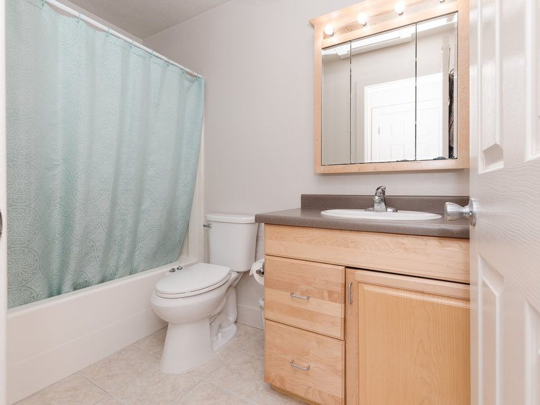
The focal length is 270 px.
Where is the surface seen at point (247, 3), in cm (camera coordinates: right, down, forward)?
(-16, -140, 190)

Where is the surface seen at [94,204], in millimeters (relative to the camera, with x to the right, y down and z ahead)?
(-1017, 14, 1550)

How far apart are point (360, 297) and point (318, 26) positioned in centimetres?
151

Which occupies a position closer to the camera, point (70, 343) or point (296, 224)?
point (296, 224)

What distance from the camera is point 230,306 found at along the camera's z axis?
76.3 inches

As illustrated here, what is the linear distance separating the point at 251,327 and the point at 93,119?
1691 mm

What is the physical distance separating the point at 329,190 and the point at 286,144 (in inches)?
16.4

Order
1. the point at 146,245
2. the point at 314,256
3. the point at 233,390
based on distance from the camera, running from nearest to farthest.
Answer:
the point at 314,256 → the point at 233,390 → the point at 146,245

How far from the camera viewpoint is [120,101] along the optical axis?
5.38 feet

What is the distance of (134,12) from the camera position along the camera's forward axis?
6.85 feet

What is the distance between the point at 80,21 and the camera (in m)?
1.43

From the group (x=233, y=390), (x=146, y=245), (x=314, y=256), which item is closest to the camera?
(x=314, y=256)

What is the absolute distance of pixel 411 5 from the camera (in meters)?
1.37

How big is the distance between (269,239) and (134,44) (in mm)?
1506

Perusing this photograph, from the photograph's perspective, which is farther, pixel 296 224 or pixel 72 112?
pixel 72 112

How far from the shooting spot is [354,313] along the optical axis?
106 centimetres

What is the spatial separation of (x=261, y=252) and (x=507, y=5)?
1682 millimetres

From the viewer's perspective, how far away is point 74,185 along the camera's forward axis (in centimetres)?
146

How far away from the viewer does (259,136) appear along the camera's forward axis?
6.18ft

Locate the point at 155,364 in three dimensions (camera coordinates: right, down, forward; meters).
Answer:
(-0.66, 0.92, 1.53)

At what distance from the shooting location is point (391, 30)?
1427 mm

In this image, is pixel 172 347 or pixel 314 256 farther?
pixel 172 347

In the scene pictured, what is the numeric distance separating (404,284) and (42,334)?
1.68 meters
